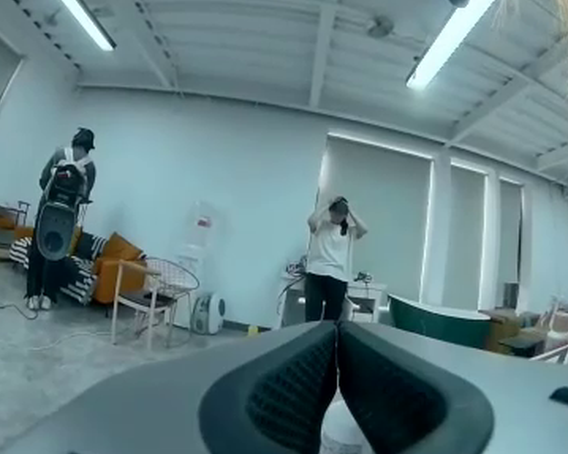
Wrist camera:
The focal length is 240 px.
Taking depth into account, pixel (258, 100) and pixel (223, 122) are 2.0 feet apart.
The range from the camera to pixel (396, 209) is 10.5 feet.
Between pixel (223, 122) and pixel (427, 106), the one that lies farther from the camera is pixel (223, 122).
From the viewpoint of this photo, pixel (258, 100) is 10.2 feet away.
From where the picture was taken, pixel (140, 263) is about 10.3 feet away.
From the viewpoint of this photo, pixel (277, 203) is 10.5 feet away.
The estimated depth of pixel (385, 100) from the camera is 9.2 feet.
